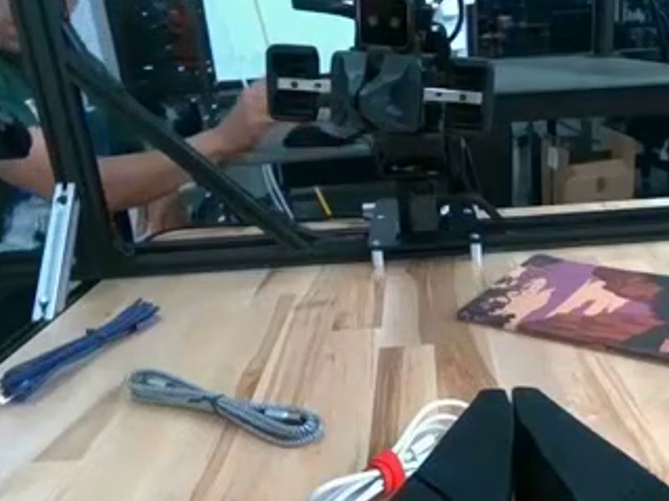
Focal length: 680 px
**Question:** Need depth of the spot at pixel <374, 336> from the camera.
Options: 33 centimeters | 56 centimeters | 20 centimeters
**Answer:** 56 centimeters

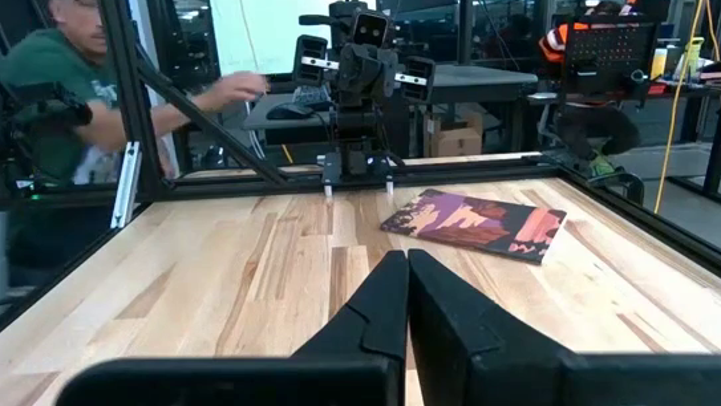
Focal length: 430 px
**Question:** Need depth of the spot at pixel <136, 121> from the camera.
Options: 128 centimeters | 71 centimeters | 39 centimeters
**Answer:** 71 centimeters

